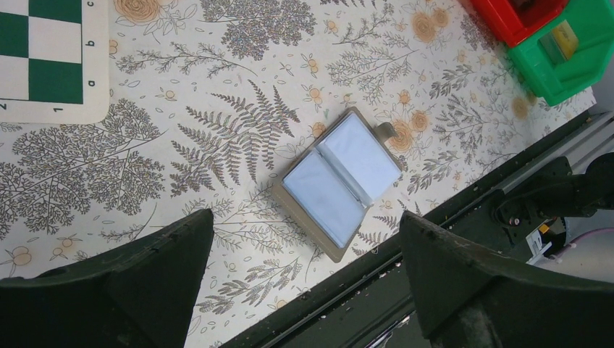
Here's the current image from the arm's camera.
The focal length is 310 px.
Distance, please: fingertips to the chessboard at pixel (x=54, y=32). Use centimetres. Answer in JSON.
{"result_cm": 28.8}
